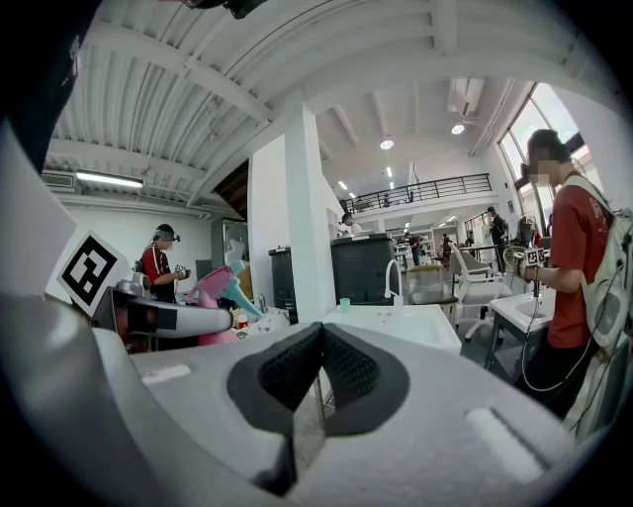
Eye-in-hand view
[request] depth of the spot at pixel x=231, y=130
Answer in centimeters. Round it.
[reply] Roughly 146 centimeters from the viewpoint.
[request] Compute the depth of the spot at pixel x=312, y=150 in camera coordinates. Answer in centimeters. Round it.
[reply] 110 centimeters.
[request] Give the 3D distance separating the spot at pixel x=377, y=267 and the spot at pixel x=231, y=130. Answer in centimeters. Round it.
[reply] roughly 234 centimeters
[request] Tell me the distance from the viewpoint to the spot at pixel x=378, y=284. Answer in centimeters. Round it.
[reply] 112 centimeters from the camera.
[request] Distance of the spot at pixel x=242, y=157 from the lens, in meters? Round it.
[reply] Estimated at 1.77 meters.
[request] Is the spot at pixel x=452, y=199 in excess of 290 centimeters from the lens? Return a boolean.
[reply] True
